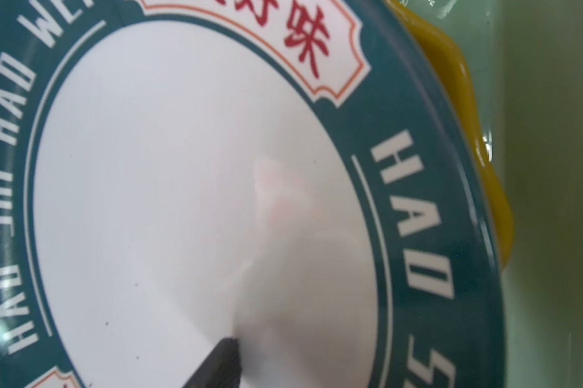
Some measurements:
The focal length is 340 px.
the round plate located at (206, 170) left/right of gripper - Left.
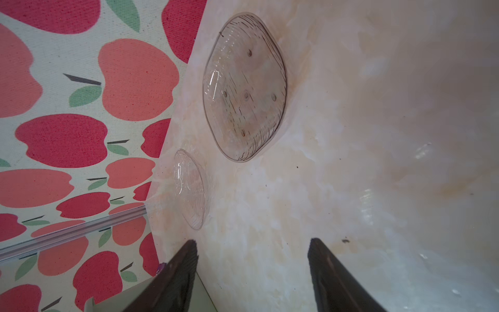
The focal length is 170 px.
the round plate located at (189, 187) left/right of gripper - Left.
